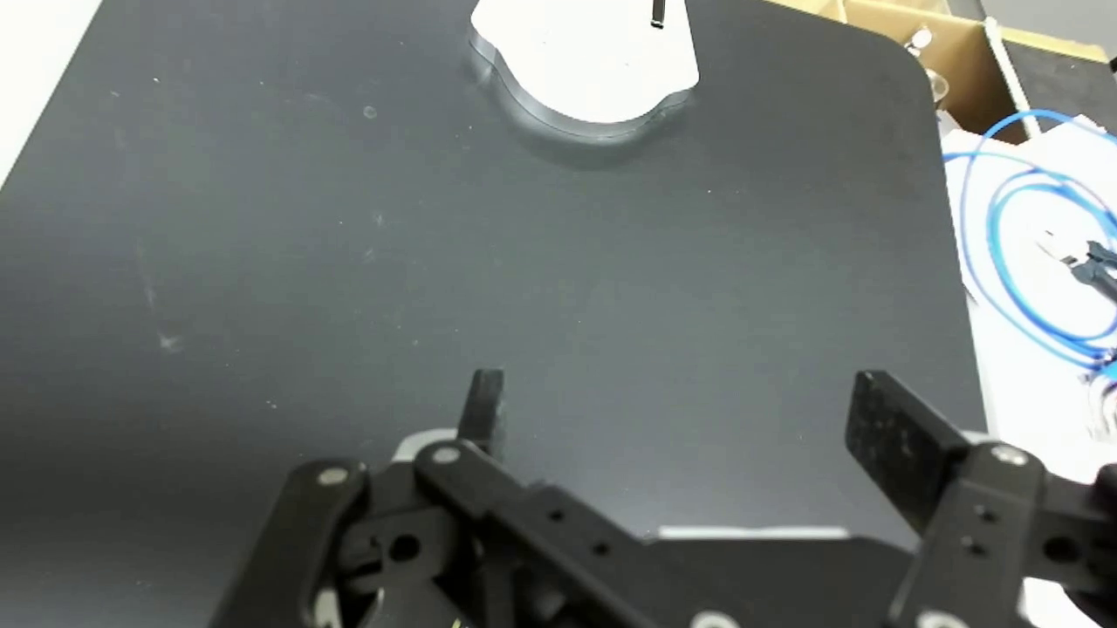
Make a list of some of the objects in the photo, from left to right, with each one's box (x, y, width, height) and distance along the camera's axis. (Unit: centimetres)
- cardboard box: [771, 0, 346, 141], 76.9 cm
- blue cable: [943, 110, 174, 267], 55.5 cm

